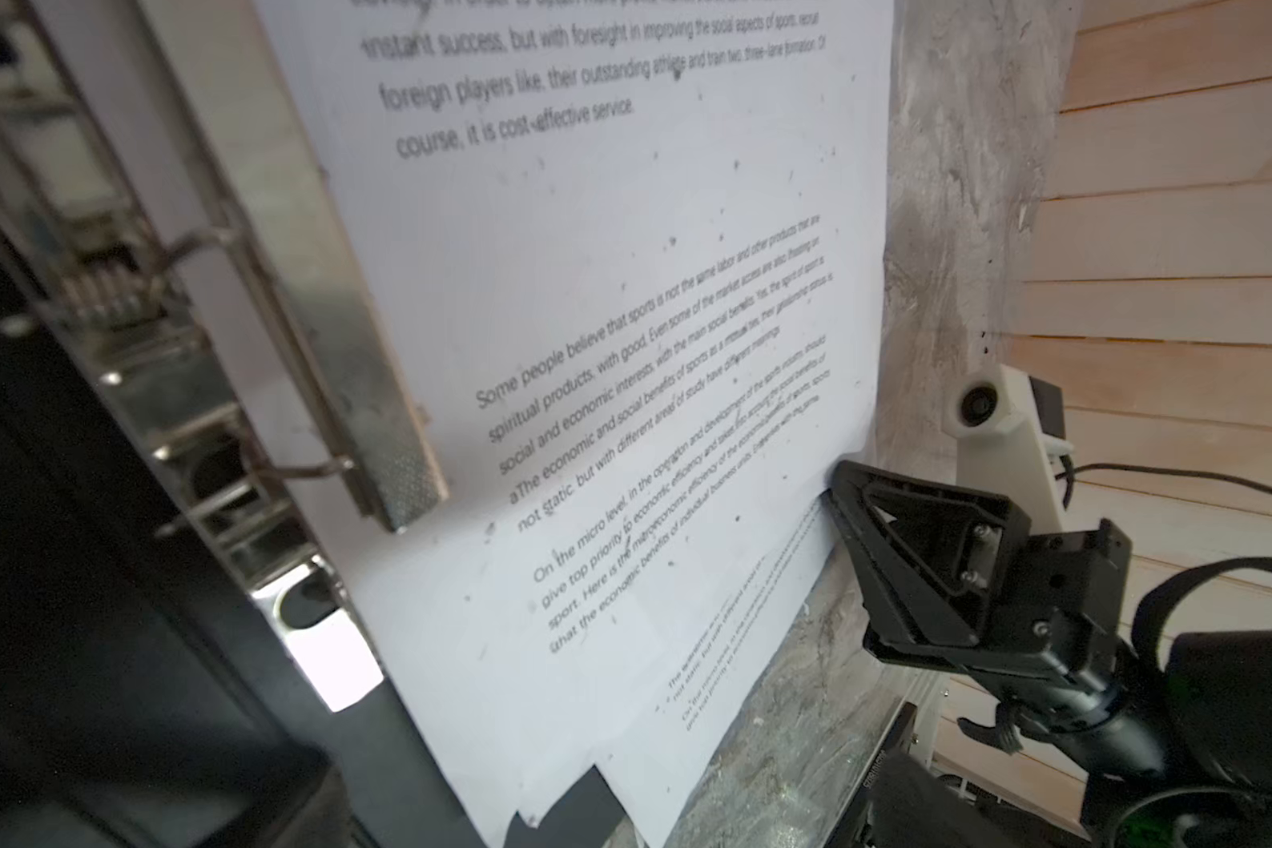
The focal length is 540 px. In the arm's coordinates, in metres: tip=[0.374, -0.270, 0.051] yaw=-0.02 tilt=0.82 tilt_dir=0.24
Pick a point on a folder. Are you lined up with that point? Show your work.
Folder: pixel (21, 568)
Spot straight below the gripper: (487, 696)
Error right in the image ≈ -0.060 m
Error up in the image ≈ 0.049 m
Image right, in the arm's axes = (cos(yaw), sin(yaw)) = (cos(-0.02), sin(-0.02)) = (1.000, -0.020)
Image up, in the arm's axes = (-sin(yaw), cos(yaw)) = (0.020, 1.000)
Move = error right * image right + error up * image up = -0.060 * (1.000, -0.020) + 0.049 * (0.020, 1.000) = (-0.059, 0.050) m
Goal = tip + move = (0.374, -0.270) + (-0.059, 0.050) = (0.315, -0.220) m
Distance to move = sqrt((-0.059)^2 + 0.050^2) = 0.077 m
Lined up (within 0.02 m)? 0.077 >= 0.02, so no
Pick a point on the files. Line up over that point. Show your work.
Files: pixel (646, 318)
Spot straight below the gripper: (487, 696)
Error right in the image ≈ 0.048 m
Error up in the image ≈ 0.074 m
Image right, in the arm's axes = (cos(yaw), sin(yaw)) = (cos(-0.02), sin(-0.02)) = (1.000, -0.020)
Image up, in the arm's axes = (-sin(yaw), cos(yaw)) = (0.020, 1.000)
Move = error right * image right + error up * image up = 0.048 * (1.000, -0.020) + 0.074 * (0.020, 1.000) = (0.049, 0.073) m
Goal = tip + move = (0.374, -0.270) + (0.049, 0.073) = (0.423, -0.197) m
Distance to move = sqrt(0.049^2 + 0.073^2) = 0.088 m
Lined up before the move (within 0.02 m)? 0.088 >= 0.02, so no
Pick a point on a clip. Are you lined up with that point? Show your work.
Clip: pixel (203, 384)
Spot straight below the gripper: (487, 696)
Error right in the image ≈ -0.040 m
Error up in the image ≈ 0.066 m
Image right, in the arm's axes = (cos(yaw), sin(yaw)) = (cos(-0.02), sin(-0.02)) = (1.000, -0.020)
Image up, in the arm's axes = (-sin(yaw), cos(yaw)) = (0.020, 1.000)
Move = error right * image right + error up * image up = -0.040 * (1.000, -0.020) + 0.066 * (0.020, 1.000) = (-0.039, 0.067) m
Goal = tip + move = (0.374, -0.270) + (-0.039, 0.067) = (0.335, -0.203) m
Distance to move = sqrt((-0.039)^2 + 0.067^2) = 0.078 m
Lined up (within 0.02 m)? 0.078 >= 0.02, so no
